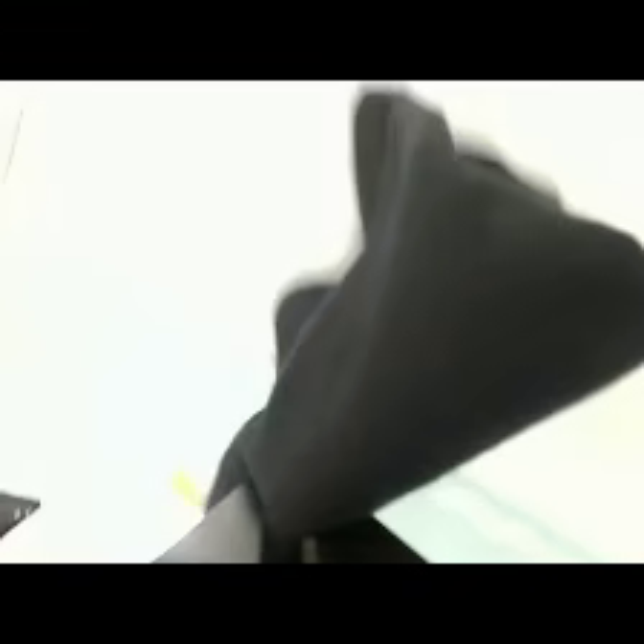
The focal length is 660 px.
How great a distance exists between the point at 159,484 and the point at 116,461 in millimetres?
59

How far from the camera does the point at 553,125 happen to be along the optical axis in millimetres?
356

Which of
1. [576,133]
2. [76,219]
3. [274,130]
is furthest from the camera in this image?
[76,219]

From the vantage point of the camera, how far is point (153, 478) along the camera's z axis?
1.830 ft

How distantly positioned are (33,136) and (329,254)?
0.409 m

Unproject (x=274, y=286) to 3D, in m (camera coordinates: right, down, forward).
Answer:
(-0.004, -0.053, 0.482)

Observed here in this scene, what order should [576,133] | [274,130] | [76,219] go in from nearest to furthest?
[576,133], [274,130], [76,219]

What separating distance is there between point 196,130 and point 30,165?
0.817 feet

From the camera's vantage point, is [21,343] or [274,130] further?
[21,343]

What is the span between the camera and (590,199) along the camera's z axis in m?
0.346

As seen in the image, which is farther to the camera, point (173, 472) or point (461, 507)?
point (173, 472)

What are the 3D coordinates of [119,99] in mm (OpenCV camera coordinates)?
(-146, -236, 602)

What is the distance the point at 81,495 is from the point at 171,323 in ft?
0.640

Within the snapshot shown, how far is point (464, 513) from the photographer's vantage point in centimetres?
38.6

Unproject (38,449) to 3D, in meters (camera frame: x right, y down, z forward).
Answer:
(-0.242, 0.093, 0.663)

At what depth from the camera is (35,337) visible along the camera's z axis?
0.675 m

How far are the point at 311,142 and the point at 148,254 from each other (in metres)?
0.185

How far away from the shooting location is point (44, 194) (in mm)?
674

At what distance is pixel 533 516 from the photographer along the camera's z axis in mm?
366

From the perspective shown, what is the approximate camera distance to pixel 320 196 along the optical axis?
0.458m

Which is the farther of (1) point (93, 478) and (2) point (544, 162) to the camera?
(1) point (93, 478)

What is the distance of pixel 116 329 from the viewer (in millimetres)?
596

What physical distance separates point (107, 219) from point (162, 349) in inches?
5.66
